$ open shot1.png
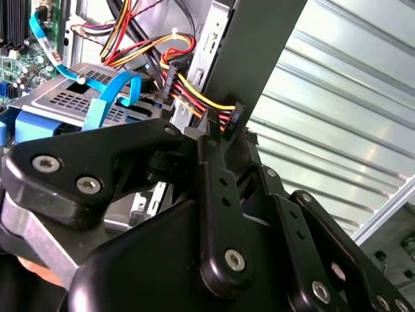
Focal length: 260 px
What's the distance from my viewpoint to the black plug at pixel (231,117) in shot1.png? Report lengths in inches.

6.3

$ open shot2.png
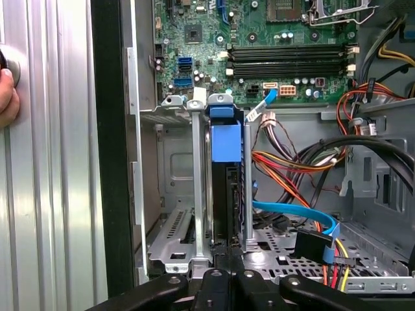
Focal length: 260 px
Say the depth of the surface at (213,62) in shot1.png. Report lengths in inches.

6.3

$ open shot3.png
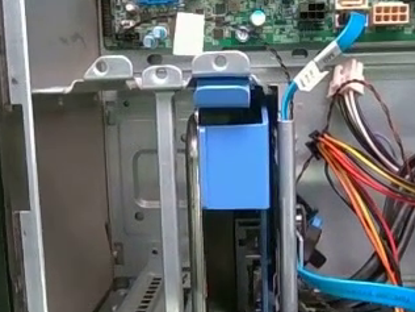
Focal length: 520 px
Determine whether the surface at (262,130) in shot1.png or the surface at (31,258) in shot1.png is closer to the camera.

surface at (31,258) in shot1.png

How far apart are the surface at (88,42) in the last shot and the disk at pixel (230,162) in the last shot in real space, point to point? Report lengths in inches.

6.1

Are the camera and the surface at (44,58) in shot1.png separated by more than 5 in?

yes

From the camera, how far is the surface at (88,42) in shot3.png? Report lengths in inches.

11.1

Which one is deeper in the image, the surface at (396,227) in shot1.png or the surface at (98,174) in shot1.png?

surface at (396,227) in shot1.png

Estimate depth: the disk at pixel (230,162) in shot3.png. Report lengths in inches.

6.3

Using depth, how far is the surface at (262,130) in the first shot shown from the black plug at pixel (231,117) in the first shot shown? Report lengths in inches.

9.0

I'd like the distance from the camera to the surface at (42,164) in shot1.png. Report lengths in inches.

2.6

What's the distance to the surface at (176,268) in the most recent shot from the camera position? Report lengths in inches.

6.7

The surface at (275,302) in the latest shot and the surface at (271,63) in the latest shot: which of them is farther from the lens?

surface at (271,63) in the latest shot

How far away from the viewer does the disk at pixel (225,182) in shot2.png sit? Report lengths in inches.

7.5

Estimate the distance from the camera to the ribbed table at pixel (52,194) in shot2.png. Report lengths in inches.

14.0

